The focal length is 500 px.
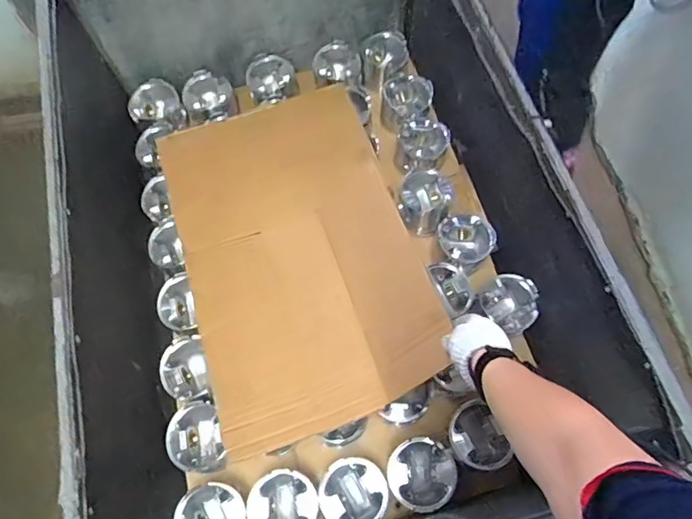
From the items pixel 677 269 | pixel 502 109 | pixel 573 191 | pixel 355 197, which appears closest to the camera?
pixel 573 191

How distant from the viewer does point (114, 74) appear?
1135 mm

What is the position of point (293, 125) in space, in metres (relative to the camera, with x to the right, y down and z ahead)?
(-0.116, -0.296, 1.123)

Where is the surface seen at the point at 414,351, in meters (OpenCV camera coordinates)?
(0.111, 0.149, 0.794)

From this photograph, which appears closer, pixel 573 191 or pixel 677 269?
pixel 573 191

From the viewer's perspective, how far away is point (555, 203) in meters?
0.74

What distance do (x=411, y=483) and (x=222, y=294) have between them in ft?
1.57

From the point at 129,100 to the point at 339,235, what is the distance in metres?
0.62

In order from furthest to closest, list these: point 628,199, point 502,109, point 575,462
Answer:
point 628,199, point 502,109, point 575,462

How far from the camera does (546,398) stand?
0.46m

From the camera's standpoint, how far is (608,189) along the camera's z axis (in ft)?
5.02

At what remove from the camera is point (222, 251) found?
3.217ft

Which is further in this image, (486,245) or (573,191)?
(486,245)

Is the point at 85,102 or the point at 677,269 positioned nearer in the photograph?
the point at 85,102

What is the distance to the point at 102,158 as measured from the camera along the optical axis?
991mm

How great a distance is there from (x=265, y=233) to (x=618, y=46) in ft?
3.45

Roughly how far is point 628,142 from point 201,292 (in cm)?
123.3

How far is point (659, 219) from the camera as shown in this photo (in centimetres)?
136.1

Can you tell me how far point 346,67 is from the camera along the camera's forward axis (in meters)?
1.24

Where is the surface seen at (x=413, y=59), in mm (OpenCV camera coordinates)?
(165, -484, 1226)

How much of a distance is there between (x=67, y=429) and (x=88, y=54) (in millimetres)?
757

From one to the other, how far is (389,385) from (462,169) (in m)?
0.59

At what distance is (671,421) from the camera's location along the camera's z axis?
58.4cm
